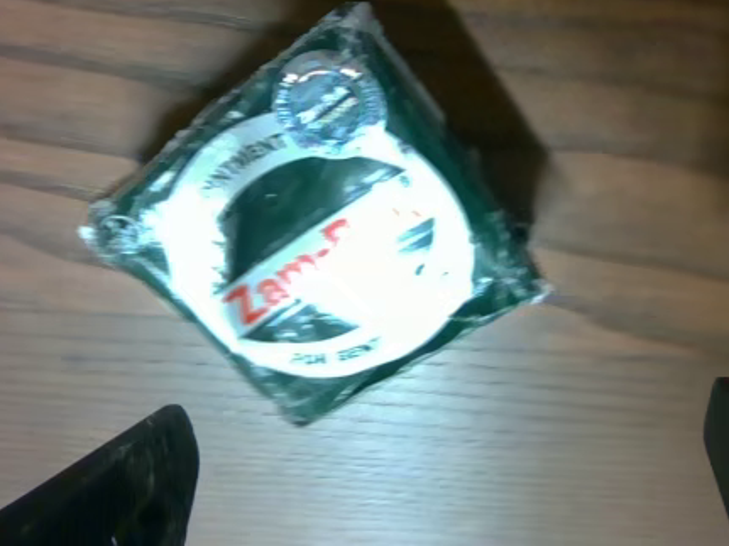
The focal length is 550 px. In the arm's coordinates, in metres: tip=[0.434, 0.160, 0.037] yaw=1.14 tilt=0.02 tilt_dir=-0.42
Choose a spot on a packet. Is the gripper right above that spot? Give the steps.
Packet: pixel (310, 223)
Spot straight below the gripper: (434, 369)
Gap right in the picture ≈ -0.022 m
Gap up in the picture ≈ 0.033 m
Picture right, in the arm's axes = (cos(yaw), sin(yaw)) = (cos(1.14), sin(1.14)) = (0.418, 0.909)
Picture up, in the arm's axes = (-sin(yaw), cos(yaw)) = (-0.909, 0.418)
Move = gap right · picture right + gap up · picture up = -0.022 · (0.418, 0.909) + 0.033 · (-0.909, 0.418) = (-0.039, -0.006) m
Goal = tip + move = (0.434, 0.160) + (-0.039, -0.006) = (0.395, 0.154) m
Length of the move = √((-0.039)² + (-0.006)²) = 0.039 m
Lined up (within 0.02 m)? 0.039 ≥ 0.02, so no
